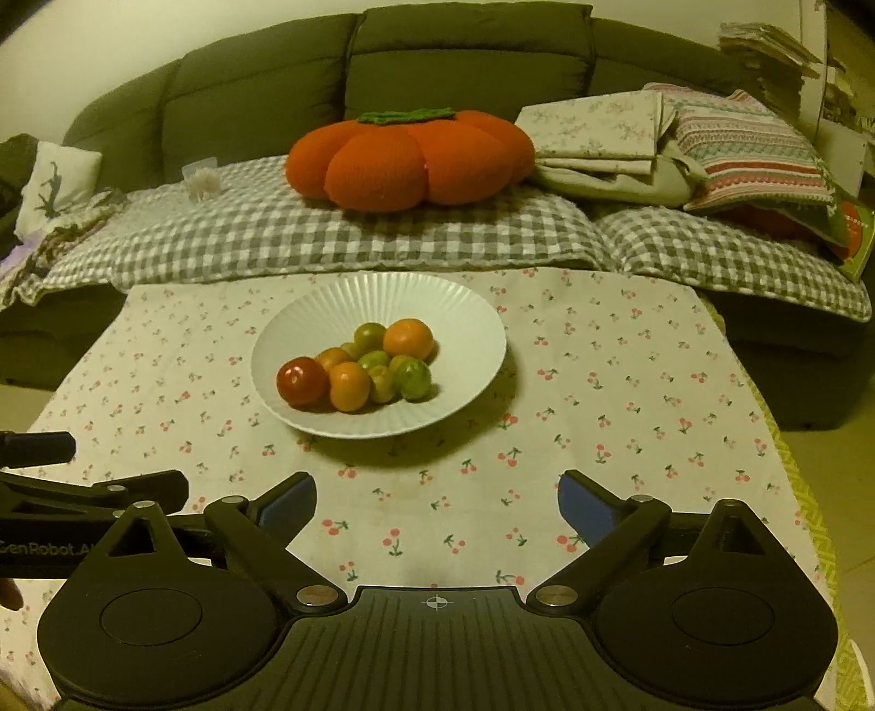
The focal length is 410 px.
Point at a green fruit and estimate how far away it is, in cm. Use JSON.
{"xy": [411, 376], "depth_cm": 29.4}
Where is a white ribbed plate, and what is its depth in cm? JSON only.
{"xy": [323, 319], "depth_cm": 37.5}
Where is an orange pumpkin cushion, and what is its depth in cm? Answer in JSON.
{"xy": [390, 164], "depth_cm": 43.0}
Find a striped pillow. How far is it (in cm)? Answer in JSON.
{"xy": [752, 154], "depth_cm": 43.4}
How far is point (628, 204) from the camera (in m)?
0.567
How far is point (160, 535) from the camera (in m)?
0.064
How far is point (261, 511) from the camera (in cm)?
9.1
